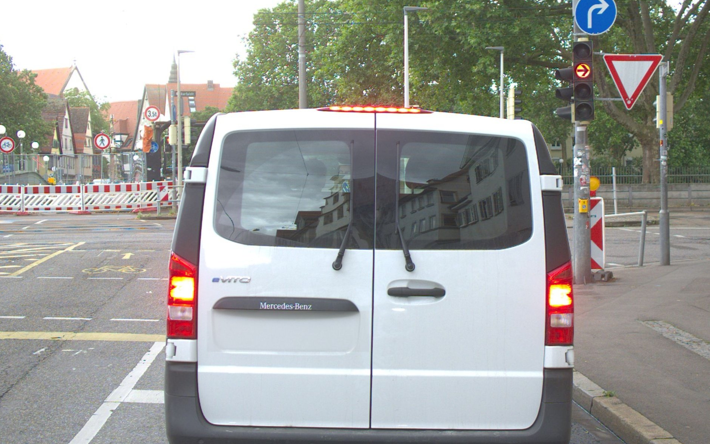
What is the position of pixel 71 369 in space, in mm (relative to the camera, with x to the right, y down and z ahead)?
(-2298, 1186, 10346)

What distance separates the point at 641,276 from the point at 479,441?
1431 cm

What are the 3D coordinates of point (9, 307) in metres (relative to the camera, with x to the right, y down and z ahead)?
(-3.88, 0.95, 14.35)

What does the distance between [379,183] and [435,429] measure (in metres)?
1.07

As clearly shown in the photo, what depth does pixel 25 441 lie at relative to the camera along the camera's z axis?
7.60 m

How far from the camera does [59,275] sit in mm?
18692

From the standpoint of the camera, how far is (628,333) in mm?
12298

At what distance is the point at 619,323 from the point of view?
1330 cm

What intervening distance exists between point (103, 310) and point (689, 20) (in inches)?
1530

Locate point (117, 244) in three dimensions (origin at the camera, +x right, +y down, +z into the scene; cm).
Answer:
(-489, 45, 2629)

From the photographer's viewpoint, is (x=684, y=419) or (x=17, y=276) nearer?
(x=684, y=419)

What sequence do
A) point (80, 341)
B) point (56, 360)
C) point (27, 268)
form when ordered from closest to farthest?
point (56, 360)
point (80, 341)
point (27, 268)

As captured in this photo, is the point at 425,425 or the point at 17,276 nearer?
the point at 425,425

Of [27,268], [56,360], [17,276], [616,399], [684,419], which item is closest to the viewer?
[684,419]

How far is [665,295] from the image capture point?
16.0 meters

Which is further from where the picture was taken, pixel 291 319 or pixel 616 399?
pixel 616 399

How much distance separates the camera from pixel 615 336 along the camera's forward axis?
12.1 meters

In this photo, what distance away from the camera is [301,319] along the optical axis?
5.44 metres

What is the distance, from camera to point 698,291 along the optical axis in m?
16.3

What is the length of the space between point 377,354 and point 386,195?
676 mm

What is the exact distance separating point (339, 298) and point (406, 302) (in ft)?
0.96

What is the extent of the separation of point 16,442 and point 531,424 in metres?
3.52

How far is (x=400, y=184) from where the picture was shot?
548 centimetres
